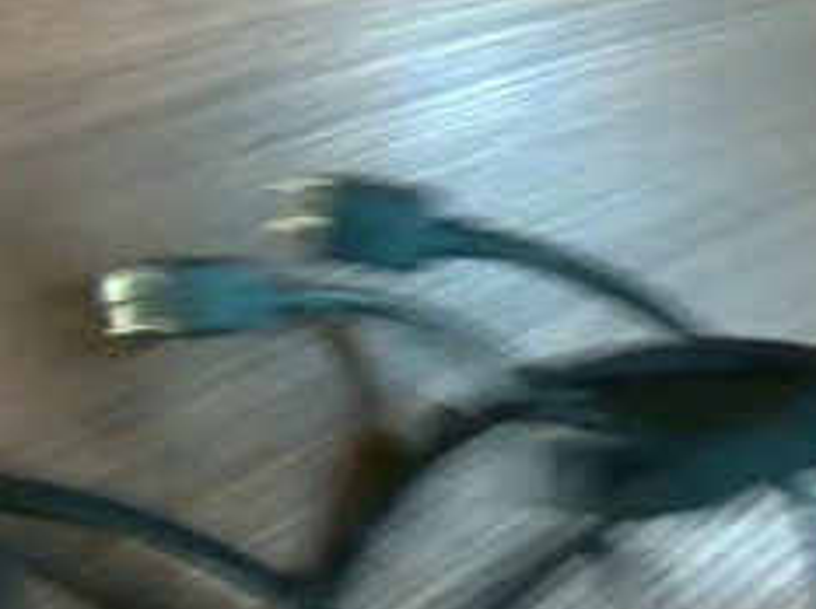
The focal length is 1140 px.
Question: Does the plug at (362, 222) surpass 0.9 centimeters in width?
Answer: yep

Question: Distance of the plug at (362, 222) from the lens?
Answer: ~25.9 centimeters

